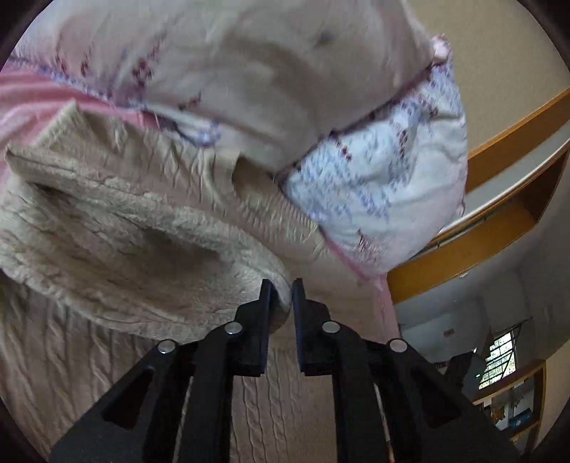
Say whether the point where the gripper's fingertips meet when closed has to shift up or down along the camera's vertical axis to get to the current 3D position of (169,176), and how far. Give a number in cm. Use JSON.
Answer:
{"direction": "up", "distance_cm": 8.1}

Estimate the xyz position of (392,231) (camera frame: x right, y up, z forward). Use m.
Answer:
(0.187, 0.002, 0.345)

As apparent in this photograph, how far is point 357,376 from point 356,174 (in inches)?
9.94

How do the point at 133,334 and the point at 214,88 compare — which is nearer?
the point at 133,334

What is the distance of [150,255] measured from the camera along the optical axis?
0.11 meters

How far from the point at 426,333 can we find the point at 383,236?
4.73 meters

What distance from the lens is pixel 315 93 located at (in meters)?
0.18

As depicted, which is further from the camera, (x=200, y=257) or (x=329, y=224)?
(x=329, y=224)

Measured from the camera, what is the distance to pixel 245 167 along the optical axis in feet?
0.74

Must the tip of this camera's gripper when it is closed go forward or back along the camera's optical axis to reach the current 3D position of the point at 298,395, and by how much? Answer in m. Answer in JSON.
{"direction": "forward", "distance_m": 0.032}

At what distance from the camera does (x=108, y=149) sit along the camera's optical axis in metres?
0.11

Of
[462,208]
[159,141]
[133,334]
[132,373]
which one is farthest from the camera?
[462,208]

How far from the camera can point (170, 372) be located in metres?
0.05

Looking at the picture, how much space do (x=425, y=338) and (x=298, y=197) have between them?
4896mm

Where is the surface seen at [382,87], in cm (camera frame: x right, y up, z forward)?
(11.5, 16.9, 19.4)

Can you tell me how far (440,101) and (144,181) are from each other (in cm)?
39.2

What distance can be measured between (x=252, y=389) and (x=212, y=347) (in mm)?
105

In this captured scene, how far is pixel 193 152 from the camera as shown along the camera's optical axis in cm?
18.6

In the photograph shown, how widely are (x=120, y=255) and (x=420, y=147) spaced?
38.4 centimetres

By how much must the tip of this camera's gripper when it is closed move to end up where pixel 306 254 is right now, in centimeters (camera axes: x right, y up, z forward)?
(3.1, 0.5, 16.5)

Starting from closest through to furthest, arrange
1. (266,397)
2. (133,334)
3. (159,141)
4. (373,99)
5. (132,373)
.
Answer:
(132,373)
(133,334)
(266,397)
(159,141)
(373,99)

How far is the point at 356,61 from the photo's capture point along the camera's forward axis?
0.15 meters

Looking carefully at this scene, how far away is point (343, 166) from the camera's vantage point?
0.26 meters

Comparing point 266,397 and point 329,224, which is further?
point 329,224

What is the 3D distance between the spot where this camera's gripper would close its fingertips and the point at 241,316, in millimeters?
49

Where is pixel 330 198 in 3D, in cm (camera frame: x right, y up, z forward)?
(6.2, 4.6, 28.8)

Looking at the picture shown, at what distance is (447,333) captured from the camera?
3.19 m
